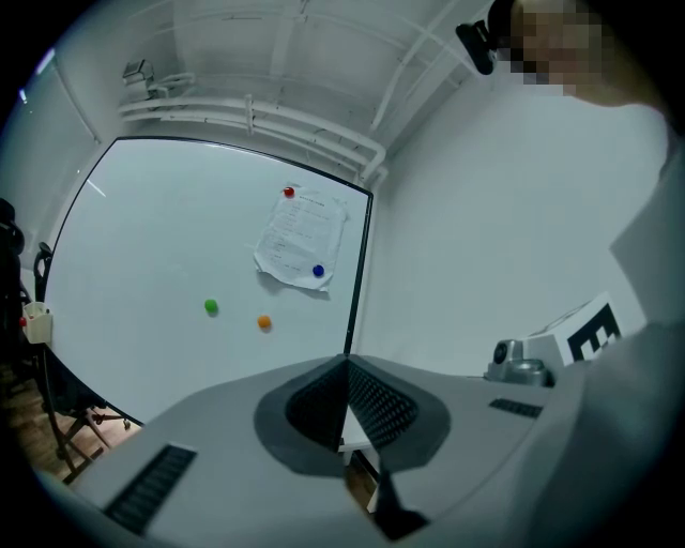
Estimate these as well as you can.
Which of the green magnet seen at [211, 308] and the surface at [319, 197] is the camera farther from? Probably the surface at [319, 197].
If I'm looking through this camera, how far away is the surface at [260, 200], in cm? 39.7 cm.
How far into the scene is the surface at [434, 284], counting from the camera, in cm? Somewhere near 99.4 cm.
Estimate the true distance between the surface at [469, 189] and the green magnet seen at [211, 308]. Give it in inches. It comes to 55.9 in.
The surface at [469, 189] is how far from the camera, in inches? Its depth is about 33.2 in.
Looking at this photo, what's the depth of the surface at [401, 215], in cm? Maybe 149.2 cm.
